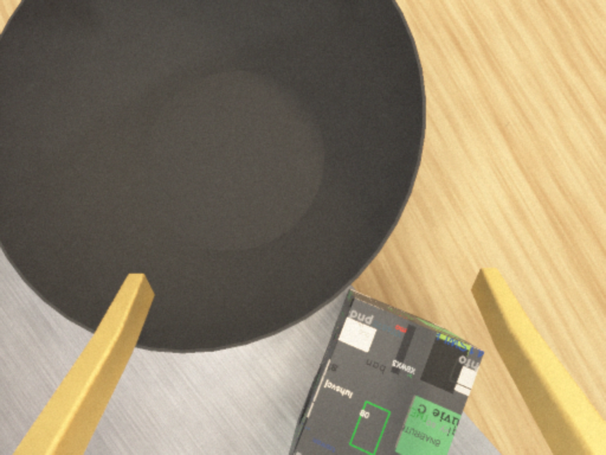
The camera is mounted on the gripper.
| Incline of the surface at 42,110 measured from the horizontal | 68 deg |
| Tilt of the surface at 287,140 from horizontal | 0 deg |
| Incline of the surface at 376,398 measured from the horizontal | 0 deg |
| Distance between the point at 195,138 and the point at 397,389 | 6.6 inches |
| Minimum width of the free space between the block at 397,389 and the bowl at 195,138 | 0.2 inches |
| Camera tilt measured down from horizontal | 82 deg |
